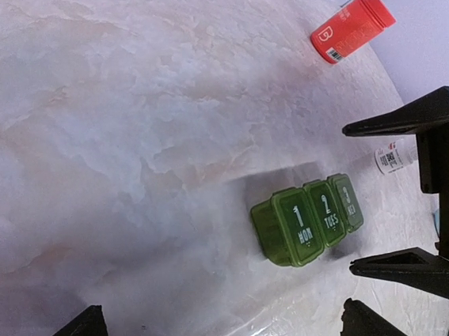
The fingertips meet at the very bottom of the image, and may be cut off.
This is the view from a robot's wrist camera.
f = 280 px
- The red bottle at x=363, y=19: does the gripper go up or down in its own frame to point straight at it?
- Up.
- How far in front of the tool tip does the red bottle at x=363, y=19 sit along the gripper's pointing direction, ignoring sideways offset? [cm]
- 25.2 cm.
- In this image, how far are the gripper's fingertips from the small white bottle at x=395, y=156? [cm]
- 28.2 cm.
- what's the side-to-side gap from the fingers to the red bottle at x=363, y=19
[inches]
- 6.5 in right.
